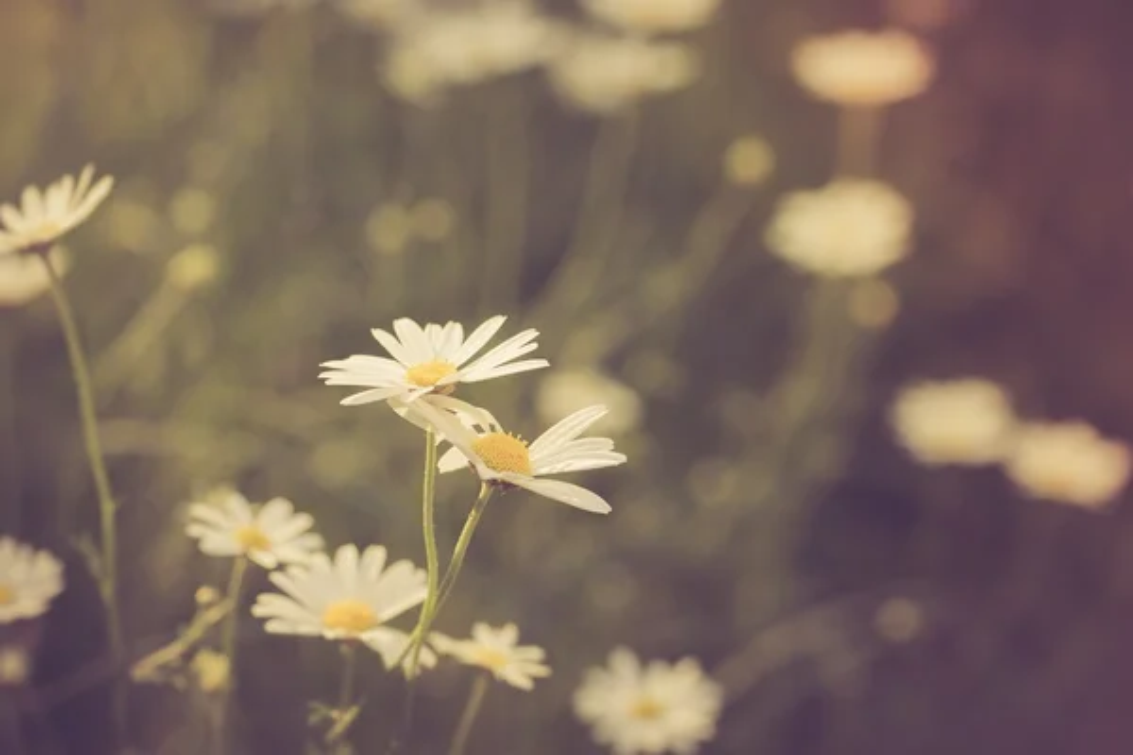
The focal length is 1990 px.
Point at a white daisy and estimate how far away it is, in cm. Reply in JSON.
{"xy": [431, 361], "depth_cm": 35.6}
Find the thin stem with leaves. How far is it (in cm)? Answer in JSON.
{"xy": [99, 478], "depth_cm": 40.4}
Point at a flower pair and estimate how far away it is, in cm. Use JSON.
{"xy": [465, 421], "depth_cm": 35.0}
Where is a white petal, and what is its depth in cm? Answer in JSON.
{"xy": [561, 493], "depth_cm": 33.8}
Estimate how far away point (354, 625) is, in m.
0.367
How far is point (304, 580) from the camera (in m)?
0.374
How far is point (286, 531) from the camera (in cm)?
39.8
